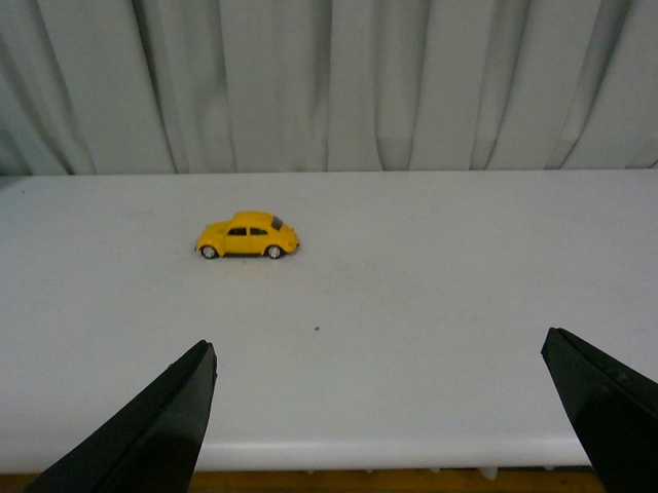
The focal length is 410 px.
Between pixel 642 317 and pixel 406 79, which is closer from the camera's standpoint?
pixel 642 317

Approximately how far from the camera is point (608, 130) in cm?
63.6

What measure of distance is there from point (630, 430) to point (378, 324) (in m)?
0.327

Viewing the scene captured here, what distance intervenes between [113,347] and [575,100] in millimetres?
695

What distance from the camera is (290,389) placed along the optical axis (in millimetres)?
336

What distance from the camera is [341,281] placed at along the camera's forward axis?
0.456m

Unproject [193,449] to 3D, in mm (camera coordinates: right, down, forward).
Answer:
(-29, 42, 86)

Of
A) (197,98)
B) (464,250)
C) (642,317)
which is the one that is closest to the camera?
(642,317)

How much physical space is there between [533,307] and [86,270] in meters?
0.504

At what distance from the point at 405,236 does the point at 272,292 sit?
0.670 ft

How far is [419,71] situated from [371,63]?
0.074 metres

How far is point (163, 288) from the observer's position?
449mm

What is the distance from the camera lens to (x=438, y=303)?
426 mm

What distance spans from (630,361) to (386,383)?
0.709ft

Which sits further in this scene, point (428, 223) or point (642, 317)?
point (428, 223)

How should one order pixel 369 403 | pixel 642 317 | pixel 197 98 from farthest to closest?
pixel 197 98
pixel 642 317
pixel 369 403

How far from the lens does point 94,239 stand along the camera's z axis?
1.784 feet

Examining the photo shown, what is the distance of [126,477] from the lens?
0.064m

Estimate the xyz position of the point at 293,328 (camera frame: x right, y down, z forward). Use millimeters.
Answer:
(-35, 74, 395)

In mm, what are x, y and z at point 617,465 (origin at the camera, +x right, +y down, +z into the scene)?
(55, 41, 78)

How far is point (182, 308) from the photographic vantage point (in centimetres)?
42.1

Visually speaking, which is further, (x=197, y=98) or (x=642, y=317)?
(x=197, y=98)

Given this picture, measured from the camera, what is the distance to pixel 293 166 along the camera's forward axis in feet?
2.199
